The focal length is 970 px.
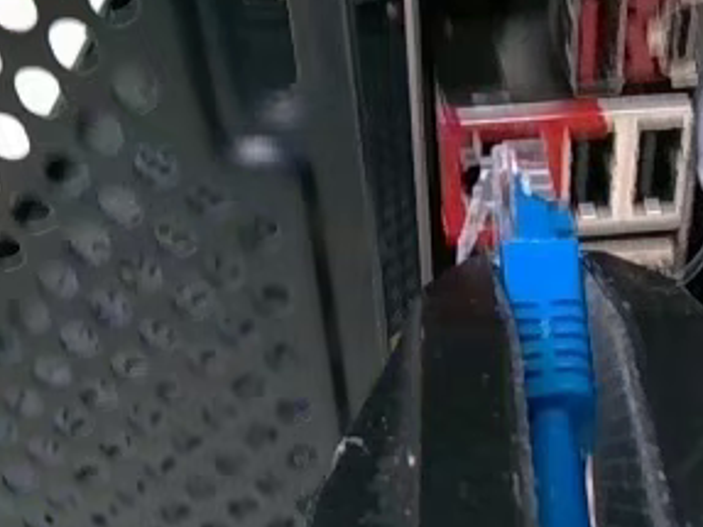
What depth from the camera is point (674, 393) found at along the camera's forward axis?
0.068m

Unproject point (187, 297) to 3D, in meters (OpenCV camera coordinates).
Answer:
(-0.023, 0.005, 0.141)

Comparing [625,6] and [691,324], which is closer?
[691,324]

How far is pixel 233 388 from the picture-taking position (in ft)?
0.504

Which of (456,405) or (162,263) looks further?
(162,263)

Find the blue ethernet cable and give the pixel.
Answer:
(549, 351)

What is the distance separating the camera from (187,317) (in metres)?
0.144

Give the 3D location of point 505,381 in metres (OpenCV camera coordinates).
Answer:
(0.011, 0.009, 0.071)

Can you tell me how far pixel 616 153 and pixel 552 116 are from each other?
12mm

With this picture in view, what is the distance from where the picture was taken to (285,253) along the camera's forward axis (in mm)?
139

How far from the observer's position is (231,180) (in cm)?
13.0

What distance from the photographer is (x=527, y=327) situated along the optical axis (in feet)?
0.281

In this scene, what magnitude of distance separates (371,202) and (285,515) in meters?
0.067

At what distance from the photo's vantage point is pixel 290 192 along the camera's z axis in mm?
132

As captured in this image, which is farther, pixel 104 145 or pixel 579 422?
pixel 104 145

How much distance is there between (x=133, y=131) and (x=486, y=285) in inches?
2.29

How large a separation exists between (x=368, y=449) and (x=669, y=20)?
0.078 metres

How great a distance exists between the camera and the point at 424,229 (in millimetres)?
139
